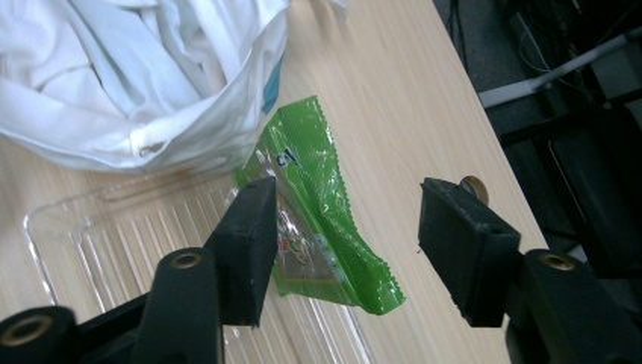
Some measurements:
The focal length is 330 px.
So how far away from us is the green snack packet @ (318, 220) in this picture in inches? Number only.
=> 6.7
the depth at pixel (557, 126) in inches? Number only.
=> 33.9
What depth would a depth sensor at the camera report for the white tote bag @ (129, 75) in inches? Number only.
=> 10.3
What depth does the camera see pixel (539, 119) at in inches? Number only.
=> 56.6
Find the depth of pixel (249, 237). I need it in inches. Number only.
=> 2.8
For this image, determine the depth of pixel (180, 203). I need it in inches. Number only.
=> 10.9
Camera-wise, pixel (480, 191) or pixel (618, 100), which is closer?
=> pixel (480, 191)
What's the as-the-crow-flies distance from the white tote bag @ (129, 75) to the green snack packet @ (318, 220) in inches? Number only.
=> 8.2
